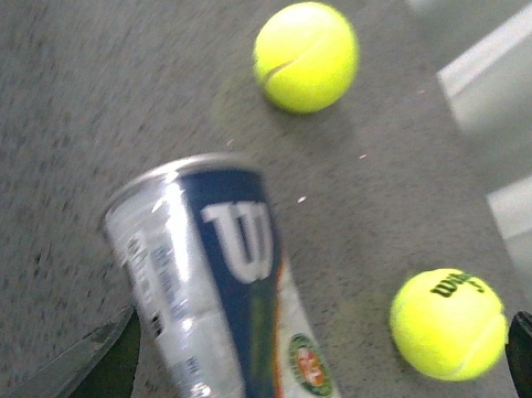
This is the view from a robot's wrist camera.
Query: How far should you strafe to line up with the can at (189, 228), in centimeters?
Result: Left 3.9 cm
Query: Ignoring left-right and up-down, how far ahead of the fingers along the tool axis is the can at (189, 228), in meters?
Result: Roughly 0.051 m
